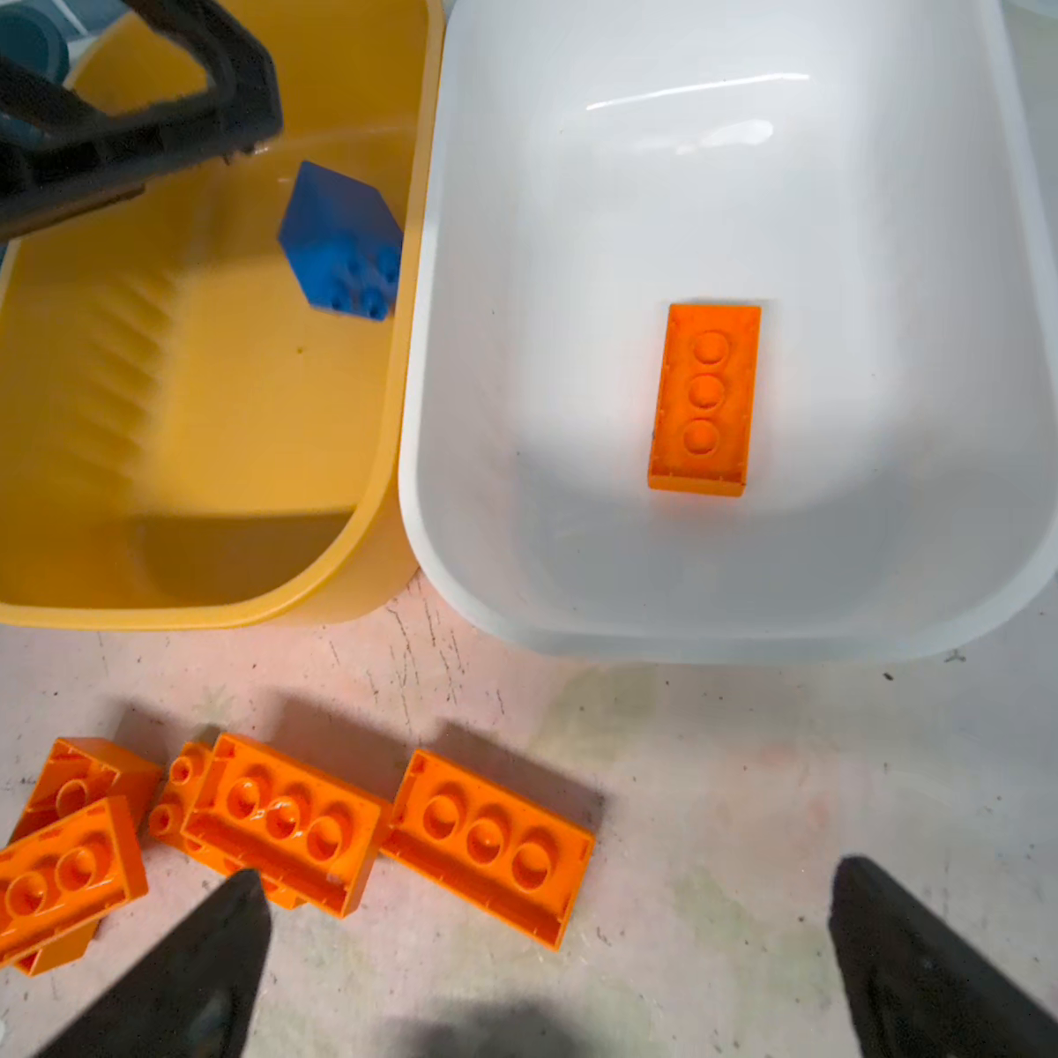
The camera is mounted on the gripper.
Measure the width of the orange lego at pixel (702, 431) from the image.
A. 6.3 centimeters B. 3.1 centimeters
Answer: B
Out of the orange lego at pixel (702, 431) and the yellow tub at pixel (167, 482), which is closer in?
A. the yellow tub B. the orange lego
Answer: B
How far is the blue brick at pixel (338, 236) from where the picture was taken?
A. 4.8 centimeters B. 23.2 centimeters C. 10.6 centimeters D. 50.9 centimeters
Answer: B
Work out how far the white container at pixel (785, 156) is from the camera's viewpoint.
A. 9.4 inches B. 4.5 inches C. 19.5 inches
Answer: A
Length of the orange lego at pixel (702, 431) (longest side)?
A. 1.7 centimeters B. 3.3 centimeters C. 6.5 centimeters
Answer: C
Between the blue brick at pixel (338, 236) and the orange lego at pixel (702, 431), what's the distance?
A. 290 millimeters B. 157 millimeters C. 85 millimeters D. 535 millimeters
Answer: B
